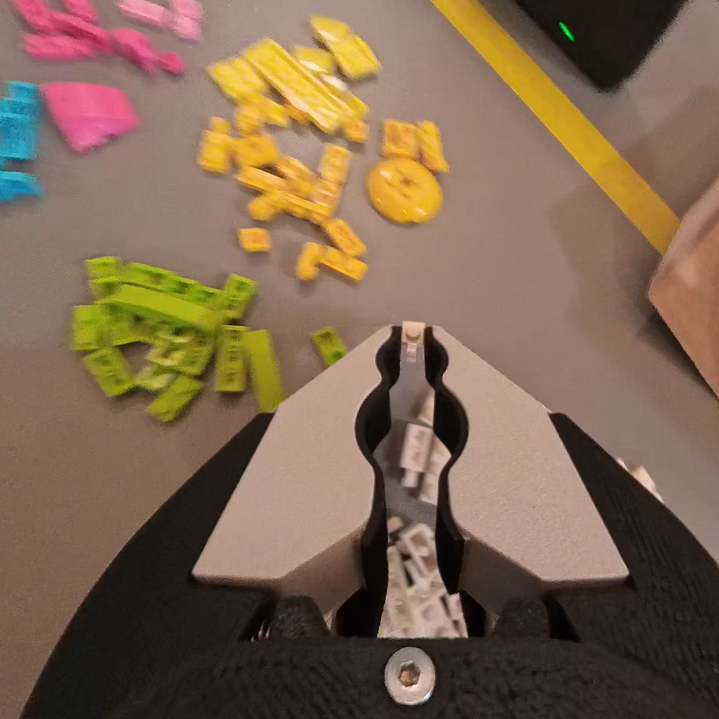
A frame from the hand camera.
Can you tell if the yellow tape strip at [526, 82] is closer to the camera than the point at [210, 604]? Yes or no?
No.

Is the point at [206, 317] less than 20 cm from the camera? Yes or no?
Yes.

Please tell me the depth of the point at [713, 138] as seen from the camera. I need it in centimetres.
Around 22.2 cm.

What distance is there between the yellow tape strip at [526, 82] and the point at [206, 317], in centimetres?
Around 19.7 cm.

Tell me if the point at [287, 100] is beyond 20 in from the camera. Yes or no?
No.

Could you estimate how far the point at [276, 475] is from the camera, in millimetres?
Around 83 mm.

